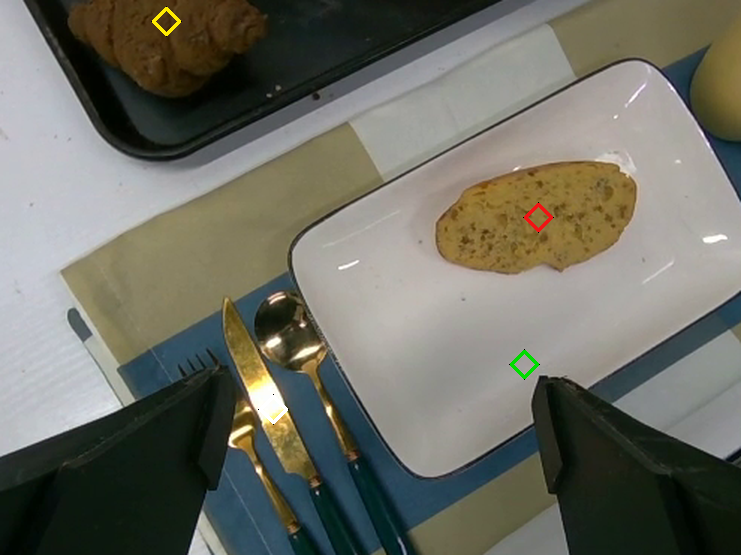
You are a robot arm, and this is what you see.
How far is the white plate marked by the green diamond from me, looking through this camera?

0.338 m.

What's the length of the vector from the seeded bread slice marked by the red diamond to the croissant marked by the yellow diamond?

0.215 m.

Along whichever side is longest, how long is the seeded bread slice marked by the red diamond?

0.108 m.

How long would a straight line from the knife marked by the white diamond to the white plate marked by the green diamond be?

0.144 m.

